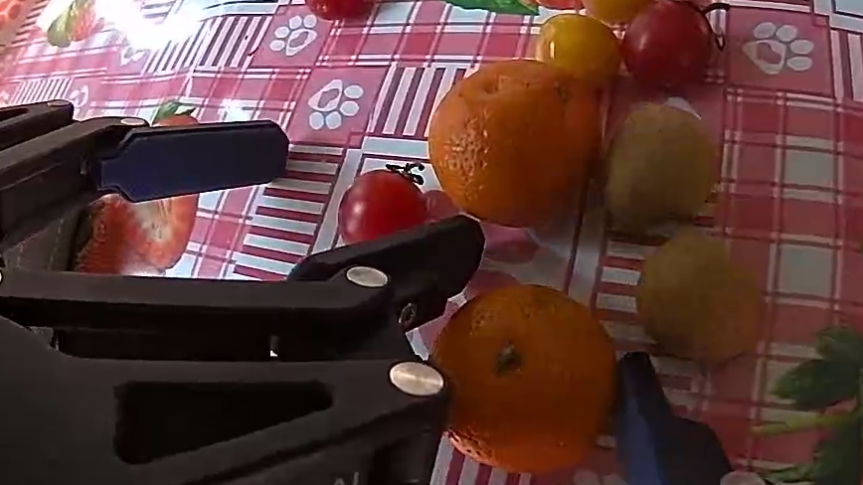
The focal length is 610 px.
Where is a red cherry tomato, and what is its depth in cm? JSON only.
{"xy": [669, 44], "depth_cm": 14.1}
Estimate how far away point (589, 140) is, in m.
0.131
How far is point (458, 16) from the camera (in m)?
0.181
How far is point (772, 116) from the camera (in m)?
0.144
